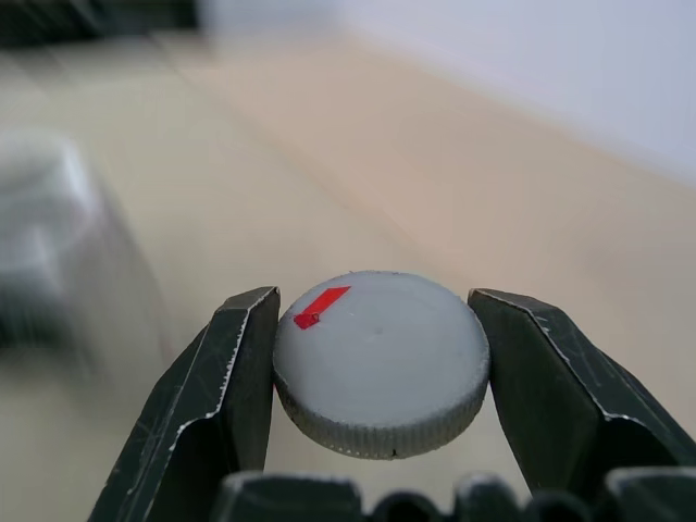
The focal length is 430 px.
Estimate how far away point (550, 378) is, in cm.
6.7
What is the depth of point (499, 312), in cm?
8.7
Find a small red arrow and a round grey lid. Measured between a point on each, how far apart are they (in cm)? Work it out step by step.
Small red arrow: at (306, 320), depth ≈ 9.4 cm
Round grey lid: at (381, 353), depth ≈ 8.5 cm
Difference across the image ≈ 1.7 cm
Depth difference = 9.4 − 8.5 = 0.9 cm
Straight-line distance = √(difference across the image² + depth difference²) = √(1.7² + 0.9²) = 1.9 cm
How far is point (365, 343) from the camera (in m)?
0.087
